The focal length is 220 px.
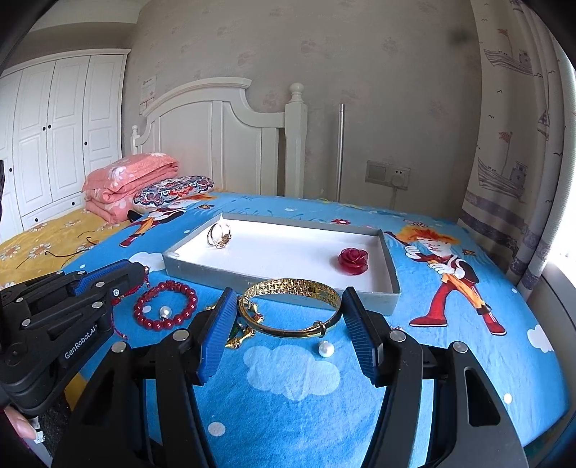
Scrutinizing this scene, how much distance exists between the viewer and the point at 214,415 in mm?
120

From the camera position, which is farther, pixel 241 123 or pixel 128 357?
pixel 241 123

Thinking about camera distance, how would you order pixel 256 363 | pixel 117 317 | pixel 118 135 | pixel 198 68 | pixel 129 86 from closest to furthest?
1. pixel 256 363
2. pixel 117 317
3. pixel 198 68
4. pixel 129 86
5. pixel 118 135

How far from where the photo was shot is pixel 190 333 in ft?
0.23

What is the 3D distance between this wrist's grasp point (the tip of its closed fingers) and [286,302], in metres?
0.12

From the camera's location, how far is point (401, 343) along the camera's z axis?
0.206 ft

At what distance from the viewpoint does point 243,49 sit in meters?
0.83

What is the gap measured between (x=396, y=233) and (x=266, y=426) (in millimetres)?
413

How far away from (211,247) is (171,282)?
0.357ft

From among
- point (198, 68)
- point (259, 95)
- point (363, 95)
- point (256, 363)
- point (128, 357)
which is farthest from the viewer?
point (198, 68)

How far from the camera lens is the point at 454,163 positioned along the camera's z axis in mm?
648

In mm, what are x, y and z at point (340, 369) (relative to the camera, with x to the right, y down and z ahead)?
(44, 113, 163)

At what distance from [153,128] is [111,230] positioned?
892 millimetres

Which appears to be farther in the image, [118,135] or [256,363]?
[118,135]

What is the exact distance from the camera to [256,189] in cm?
104.6

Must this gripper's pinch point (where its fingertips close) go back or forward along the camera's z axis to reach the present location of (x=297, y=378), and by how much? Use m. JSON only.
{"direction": "forward", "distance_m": 0.028}

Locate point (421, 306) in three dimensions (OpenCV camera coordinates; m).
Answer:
(0.161, 0.084, 0.229)

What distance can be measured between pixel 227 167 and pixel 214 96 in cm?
40.7

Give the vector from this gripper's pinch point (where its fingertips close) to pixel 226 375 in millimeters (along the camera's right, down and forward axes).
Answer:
(-53, 78, 26)

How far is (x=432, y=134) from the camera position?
652mm

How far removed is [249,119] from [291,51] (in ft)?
1.30

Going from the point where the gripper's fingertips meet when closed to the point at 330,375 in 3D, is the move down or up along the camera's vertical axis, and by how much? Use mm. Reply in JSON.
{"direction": "down", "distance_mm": 78}

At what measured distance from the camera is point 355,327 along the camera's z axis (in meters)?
0.09

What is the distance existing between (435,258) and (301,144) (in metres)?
0.72

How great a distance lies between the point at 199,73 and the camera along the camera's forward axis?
0.99 m

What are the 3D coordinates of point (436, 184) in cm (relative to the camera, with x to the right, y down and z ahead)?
(57.9, -20.9, 71.7)

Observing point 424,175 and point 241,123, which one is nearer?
point 424,175
